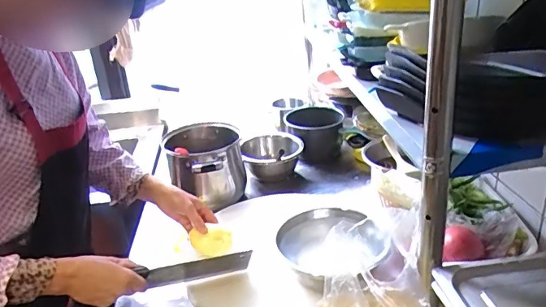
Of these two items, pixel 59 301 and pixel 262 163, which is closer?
pixel 59 301

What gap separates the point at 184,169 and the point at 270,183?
264 mm

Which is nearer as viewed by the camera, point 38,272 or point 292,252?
point 38,272

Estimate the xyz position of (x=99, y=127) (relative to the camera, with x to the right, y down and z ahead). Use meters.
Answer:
(-0.368, -0.056, 0.964)

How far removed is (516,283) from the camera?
2.053ft

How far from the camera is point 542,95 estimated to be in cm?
60.0

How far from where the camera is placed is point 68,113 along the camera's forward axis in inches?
29.52

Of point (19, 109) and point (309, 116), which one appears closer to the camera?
point (19, 109)

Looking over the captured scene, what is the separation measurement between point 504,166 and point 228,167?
639mm

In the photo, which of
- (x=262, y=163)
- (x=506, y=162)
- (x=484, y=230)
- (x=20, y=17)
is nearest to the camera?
(x=20, y=17)

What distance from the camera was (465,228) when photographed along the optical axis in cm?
82.1

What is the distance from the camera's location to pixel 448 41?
0.554 metres

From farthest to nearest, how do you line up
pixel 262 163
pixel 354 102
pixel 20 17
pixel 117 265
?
pixel 354 102, pixel 262 163, pixel 117 265, pixel 20 17

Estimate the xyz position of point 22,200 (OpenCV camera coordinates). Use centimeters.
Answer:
(-37.3, 6.9, 67.5)

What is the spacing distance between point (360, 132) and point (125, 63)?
0.900m

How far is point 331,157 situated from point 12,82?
3.023ft

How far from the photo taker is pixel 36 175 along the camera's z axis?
674mm

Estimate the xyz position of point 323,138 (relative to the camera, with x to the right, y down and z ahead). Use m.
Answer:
(0.147, -0.044, 1.318)

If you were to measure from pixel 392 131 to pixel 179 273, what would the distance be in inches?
27.12

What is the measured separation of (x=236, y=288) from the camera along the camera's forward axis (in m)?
0.822

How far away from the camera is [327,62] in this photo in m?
1.639

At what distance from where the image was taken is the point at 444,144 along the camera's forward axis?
59.8 cm

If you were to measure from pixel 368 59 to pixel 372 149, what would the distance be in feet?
1.156
